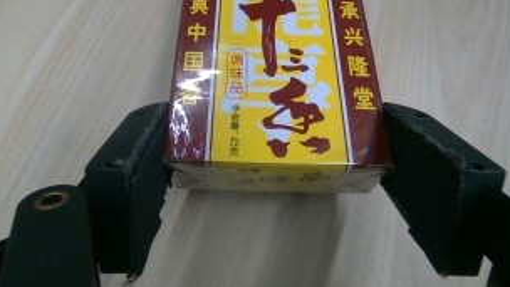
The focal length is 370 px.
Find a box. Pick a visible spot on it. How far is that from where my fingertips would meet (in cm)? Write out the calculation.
Where the fingertips would meet: at (274, 130), depth ≈ 11.4 cm
Box: at (275, 125), depth ≈ 8.2 cm
Forward = object depth − fingertip depth = 8.2 − 11.4 = -3.2 cm
Right of the fingertips ≈ -0.2 cm
Down from the fingertips ≈ -0.3 cm
Total distance = √(forward² + right² + down²) = √((-3.2)² + (-0.2)² + (-0.3)²) = 3.2 cm
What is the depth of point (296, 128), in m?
0.081
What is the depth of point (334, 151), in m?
0.079
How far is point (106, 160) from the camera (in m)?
0.067
